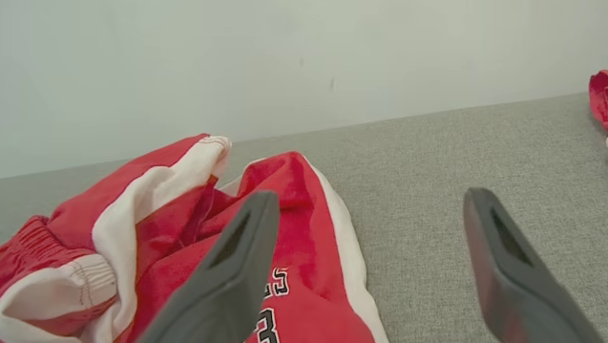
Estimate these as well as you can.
Prompt: how much further is the point at (353, 54) than the point at (144, 309) from the cam
[cm] Format: JSON
Response: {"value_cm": 35.0}

Prompt: how much further is the point at (201, 74) than the point at (11, 297) from the cam
[cm] Format: JSON
Response: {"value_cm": 47.7}

Prompt: how much further is the point at (150, 177) than the point at (426, 339) from the cam
[cm] Format: JSON
Response: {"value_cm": 7.2}

Prompt: Estimate how far from the lens the point at (424, 322) is. [cm] Format: JSON
Response: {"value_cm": 23.1}

